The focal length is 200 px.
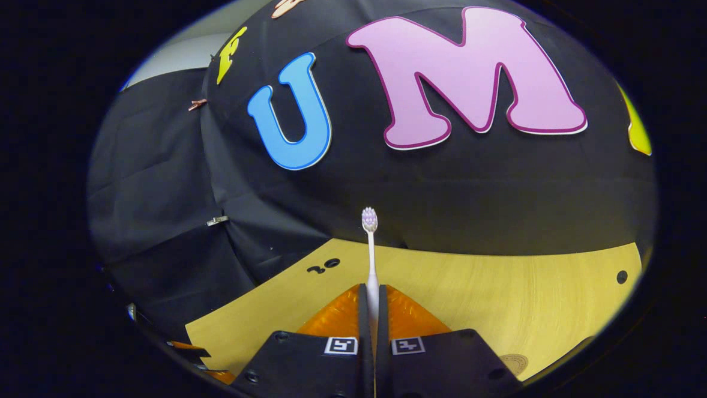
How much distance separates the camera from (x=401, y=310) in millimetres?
93

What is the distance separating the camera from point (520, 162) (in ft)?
0.731

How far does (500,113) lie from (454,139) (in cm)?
9.8

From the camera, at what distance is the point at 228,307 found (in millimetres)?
422

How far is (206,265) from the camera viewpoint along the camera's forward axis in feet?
2.313

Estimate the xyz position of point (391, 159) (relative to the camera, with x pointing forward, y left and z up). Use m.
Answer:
(0.370, -0.075, 0.088)

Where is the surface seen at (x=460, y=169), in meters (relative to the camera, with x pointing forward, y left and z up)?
(0.300, -0.188, 0.060)

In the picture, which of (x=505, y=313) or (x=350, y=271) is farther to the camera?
(x=350, y=271)

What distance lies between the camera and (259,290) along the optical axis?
0.511m

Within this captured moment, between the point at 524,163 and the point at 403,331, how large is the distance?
1.070 feet

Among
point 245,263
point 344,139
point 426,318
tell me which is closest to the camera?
point 426,318

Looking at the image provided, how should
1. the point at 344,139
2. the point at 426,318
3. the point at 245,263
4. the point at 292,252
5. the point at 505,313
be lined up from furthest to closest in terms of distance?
1. the point at 245,263
2. the point at 292,252
3. the point at 344,139
4. the point at 505,313
5. the point at 426,318

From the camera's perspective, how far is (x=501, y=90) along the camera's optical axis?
0.178 meters

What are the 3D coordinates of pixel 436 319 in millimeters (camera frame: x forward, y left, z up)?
(79, -44, -74)

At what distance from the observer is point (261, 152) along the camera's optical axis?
1.951ft

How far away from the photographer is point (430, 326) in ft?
0.238

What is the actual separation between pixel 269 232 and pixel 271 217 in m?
0.090

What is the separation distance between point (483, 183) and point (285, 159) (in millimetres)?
510

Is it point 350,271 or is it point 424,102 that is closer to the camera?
point 424,102

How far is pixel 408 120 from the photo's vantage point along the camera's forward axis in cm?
29.8

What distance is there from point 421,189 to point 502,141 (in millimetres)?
196

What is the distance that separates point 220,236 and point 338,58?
98.6cm

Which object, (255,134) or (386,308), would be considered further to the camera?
(255,134)
